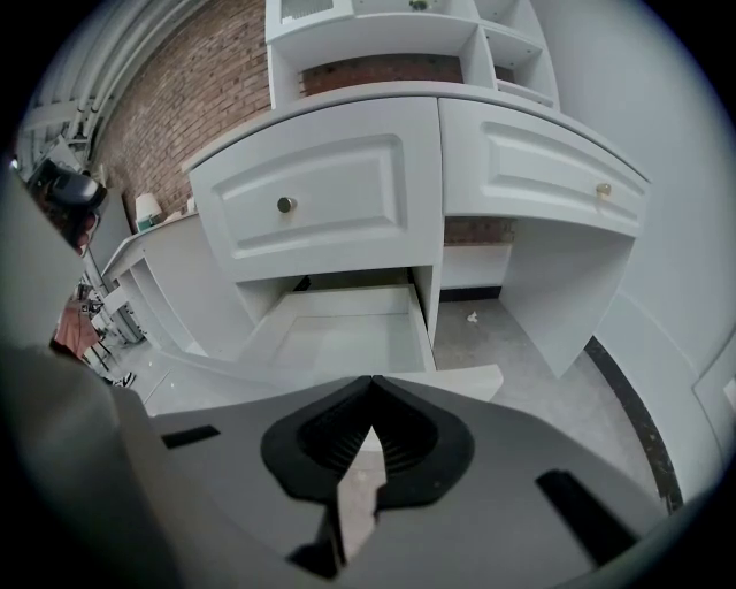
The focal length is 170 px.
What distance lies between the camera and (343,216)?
212 mm

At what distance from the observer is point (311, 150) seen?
6.58 inches

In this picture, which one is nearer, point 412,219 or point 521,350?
point 412,219

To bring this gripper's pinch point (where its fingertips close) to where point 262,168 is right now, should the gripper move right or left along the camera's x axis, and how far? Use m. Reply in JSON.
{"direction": "left", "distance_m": 0.136}

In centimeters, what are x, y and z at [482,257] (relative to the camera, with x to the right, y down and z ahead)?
(59.3, -19.0, 82.6)

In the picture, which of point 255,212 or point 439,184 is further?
point 255,212

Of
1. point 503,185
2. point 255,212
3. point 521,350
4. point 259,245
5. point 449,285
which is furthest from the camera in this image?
point 449,285

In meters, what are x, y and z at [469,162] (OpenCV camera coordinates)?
(0.117, -0.155, 0.162)

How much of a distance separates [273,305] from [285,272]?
7.77 inches

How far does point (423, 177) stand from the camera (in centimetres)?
17.8

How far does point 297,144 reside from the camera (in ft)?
0.532

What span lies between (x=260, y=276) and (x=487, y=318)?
0.983 m

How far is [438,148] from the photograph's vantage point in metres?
0.157

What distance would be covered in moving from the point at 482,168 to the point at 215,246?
16.83 inches

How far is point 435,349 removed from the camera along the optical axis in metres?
0.727

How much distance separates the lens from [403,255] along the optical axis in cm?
23.5

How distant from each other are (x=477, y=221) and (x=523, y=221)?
240mm

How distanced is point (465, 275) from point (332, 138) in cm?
92.2

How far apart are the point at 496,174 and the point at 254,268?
381mm

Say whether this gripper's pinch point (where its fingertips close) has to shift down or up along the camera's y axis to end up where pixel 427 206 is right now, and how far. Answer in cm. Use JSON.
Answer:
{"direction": "up", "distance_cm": 16.0}

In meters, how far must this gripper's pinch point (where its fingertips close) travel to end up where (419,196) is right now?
0.200

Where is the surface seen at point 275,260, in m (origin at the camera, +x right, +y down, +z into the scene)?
(-0.150, -0.050, 0.249)

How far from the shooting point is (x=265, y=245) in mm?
239

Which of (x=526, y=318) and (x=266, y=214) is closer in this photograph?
(x=266, y=214)

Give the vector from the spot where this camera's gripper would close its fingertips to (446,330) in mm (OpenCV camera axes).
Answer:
(374, 133, 690)

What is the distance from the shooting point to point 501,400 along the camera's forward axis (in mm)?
484

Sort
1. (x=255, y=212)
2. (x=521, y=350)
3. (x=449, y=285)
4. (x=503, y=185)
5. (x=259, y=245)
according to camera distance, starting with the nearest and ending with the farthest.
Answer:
(x=503, y=185), (x=255, y=212), (x=259, y=245), (x=521, y=350), (x=449, y=285)
